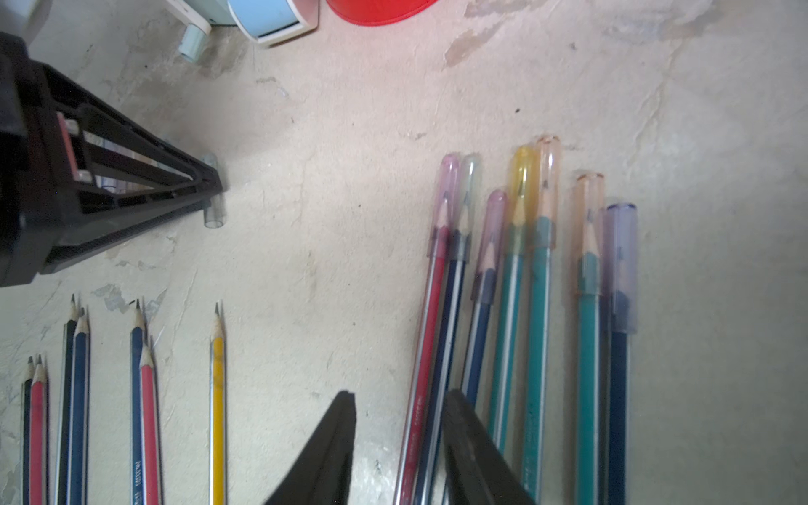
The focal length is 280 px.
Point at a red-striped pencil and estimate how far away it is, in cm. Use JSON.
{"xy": [150, 439], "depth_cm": 15.9}
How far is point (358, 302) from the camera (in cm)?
14.4
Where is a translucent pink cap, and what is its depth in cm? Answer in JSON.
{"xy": [621, 213], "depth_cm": 11.2}
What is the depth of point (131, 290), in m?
0.193
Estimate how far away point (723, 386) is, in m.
0.100
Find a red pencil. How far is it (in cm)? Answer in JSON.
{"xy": [447, 179], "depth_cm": 13.8}
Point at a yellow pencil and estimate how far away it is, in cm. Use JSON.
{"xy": [217, 342], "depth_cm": 15.7}
